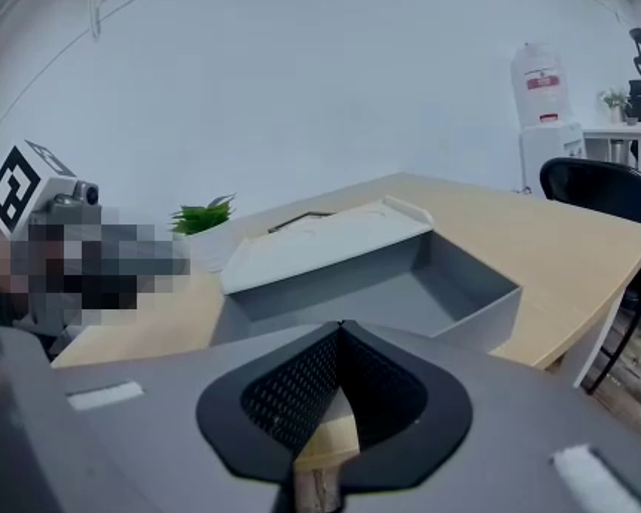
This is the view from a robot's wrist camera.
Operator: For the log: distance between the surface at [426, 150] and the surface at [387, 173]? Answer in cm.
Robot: 24.6 centimeters
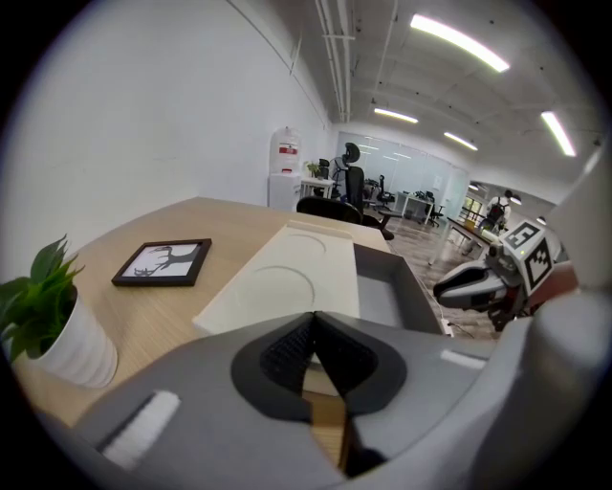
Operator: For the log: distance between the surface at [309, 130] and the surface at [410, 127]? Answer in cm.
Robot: 366.9 centimeters
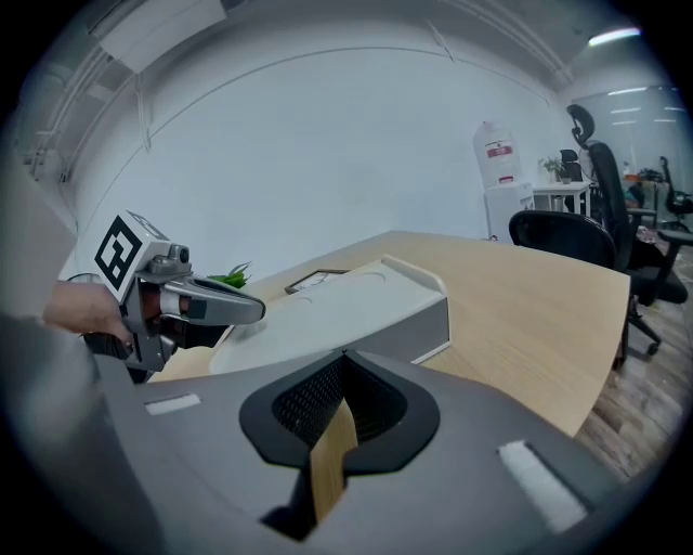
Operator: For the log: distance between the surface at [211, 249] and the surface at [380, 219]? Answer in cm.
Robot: 106.5 centimeters
